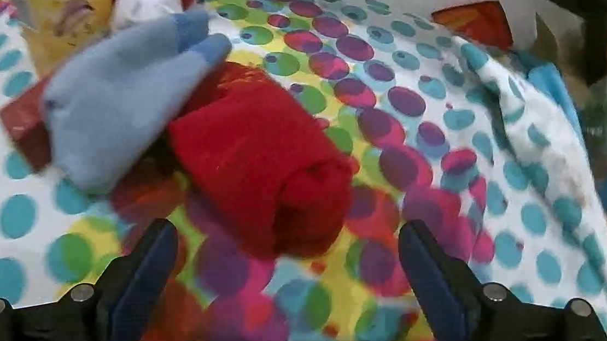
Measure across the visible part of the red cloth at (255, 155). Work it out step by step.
Physical span: about 9.0 cm
Edges: (201, 90), (330, 245)
Apparent span = sqrt((330 - 201)^2 + (245 - 90)^2) = 202 px
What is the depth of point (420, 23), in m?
0.295
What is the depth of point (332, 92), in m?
0.209
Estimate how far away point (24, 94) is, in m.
0.131
